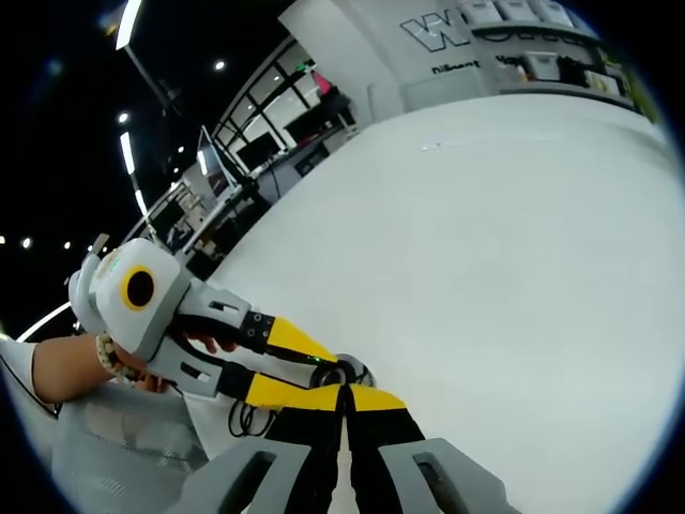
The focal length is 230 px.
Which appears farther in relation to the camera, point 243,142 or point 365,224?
point 243,142

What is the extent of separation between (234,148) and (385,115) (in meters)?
3.843

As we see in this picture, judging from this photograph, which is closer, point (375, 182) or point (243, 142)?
point (375, 182)

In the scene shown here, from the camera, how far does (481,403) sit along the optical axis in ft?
0.304

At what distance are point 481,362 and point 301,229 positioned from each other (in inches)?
13.28

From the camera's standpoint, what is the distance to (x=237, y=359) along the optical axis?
0.227 meters

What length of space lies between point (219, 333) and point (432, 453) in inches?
6.19

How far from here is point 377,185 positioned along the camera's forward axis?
13.78 inches

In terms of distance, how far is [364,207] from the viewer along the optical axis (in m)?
0.318

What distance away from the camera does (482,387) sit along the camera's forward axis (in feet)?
0.323

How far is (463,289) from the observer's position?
0.149 m

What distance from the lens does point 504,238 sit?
0.156 meters

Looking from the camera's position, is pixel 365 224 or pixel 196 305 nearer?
pixel 196 305

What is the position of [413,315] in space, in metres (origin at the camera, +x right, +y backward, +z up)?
(0.050, -0.158, -0.031)

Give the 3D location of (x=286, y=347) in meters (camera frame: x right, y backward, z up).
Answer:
(-0.037, -0.132, -0.046)

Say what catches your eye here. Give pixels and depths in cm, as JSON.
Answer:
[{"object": "wheel", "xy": [344, 371], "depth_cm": 12.9}]

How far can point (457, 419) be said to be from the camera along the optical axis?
9.4 cm

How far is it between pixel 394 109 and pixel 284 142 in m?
2.667
